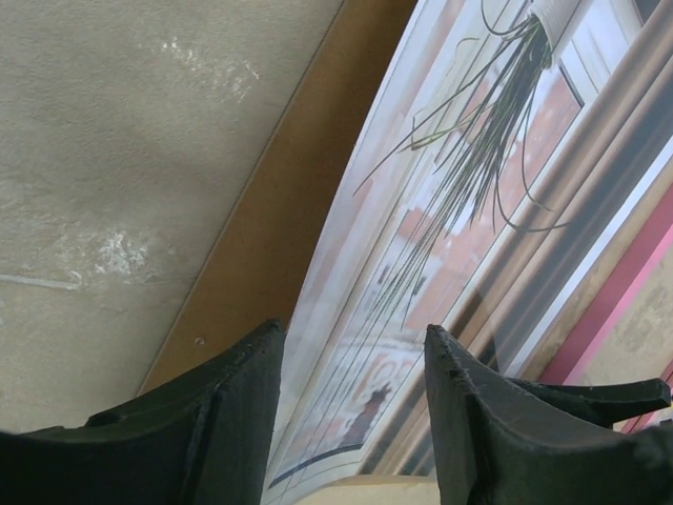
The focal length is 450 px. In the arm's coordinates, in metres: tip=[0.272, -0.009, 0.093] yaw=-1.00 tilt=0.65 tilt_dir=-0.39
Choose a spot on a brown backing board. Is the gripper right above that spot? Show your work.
Brown backing board: at (246, 288)
Going straight down, the gripper lands at: (271, 241)
Offset right in the image: about -0.014 m
Offset up in the image: about -0.022 m
Image right, in the arm's axes = (cos(yaw), sin(yaw)) = (cos(-1.00), sin(-1.00)) = (0.540, -0.841)
Image up, in the arm's axes = (-sin(yaw), cos(yaw)) = (0.841, 0.540)
Move = offset right * image right + offset up * image up = -0.014 * (0.540, -0.841) + (-0.022) * (0.841, 0.540) = (-0.026, 0.000) m
Goal = tip + move = (0.272, -0.009) + (-0.026, 0.000) = (0.246, -0.009) m
Length of the move = sqrt((-0.026)^2 + 0.000^2) = 0.026 m
Lined up (within 0.02 m)? 0.026 >= 0.02, so no
